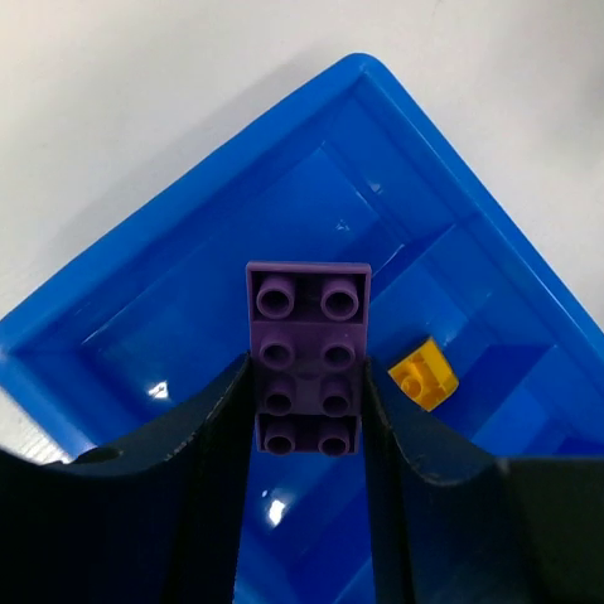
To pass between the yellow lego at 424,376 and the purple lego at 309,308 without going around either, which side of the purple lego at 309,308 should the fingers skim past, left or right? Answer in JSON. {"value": "right"}
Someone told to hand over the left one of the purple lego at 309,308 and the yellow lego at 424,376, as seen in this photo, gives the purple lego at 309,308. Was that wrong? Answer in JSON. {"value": "no"}
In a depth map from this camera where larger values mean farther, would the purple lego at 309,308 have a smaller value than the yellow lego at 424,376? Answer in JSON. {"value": "yes"}
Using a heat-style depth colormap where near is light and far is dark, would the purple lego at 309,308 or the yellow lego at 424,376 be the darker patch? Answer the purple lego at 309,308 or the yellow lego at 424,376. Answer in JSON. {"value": "the yellow lego"}
